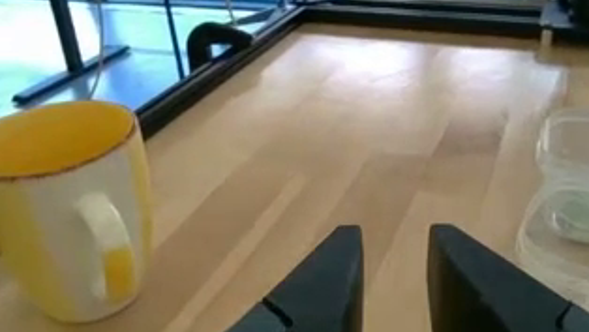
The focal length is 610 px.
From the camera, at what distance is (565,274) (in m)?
0.343

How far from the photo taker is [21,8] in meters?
4.116

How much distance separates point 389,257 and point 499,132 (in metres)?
0.195

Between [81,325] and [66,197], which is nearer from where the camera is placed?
[66,197]

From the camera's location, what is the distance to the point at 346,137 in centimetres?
51.1

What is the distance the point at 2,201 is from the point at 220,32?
1.476ft

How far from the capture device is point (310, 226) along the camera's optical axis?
399mm

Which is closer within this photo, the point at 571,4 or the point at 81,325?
the point at 81,325

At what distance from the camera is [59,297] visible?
319mm

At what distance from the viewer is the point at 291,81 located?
0.624 metres

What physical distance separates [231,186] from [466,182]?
0.561ft

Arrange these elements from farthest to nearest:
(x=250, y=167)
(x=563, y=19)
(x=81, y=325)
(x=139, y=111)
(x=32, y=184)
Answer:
1. (x=563, y=19)
2. (x=139, y=111)
3. (x=250, y=167)
4. (x=81, y=325)
5. (x=32, y=184)

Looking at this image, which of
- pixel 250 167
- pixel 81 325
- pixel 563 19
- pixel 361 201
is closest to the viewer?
pixel 81 325

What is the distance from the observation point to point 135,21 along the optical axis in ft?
11.543

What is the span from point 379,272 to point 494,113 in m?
0.246

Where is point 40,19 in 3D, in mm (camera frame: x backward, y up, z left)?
(-3866, 926, 1603)

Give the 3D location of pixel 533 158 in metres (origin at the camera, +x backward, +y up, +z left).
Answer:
(-0.463, 0.006, -0.186)

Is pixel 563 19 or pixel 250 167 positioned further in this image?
pixel 563 19

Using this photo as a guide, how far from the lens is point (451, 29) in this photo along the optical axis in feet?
2.399

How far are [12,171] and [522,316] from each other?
1.004 ft

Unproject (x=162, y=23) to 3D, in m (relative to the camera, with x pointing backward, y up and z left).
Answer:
(-3.464, 0.813, 0.750)

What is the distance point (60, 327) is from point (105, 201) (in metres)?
0.087

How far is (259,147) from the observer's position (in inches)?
19.75
